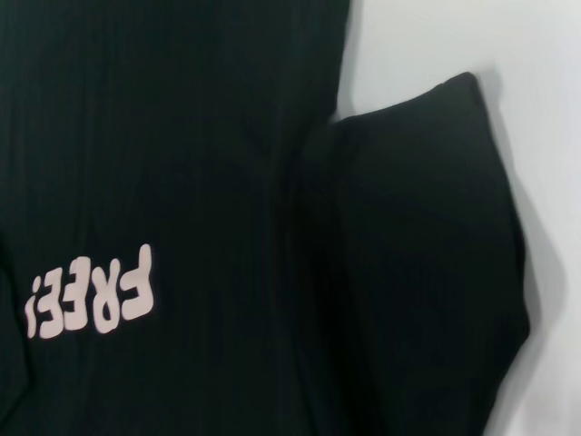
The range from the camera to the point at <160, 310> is 0.351m.
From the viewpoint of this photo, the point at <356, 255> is 0.258m away.
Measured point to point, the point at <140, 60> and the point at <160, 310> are 0.192m apart.
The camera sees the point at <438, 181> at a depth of 0.237m.
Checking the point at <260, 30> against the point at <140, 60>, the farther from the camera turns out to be the point at <140, 60>.
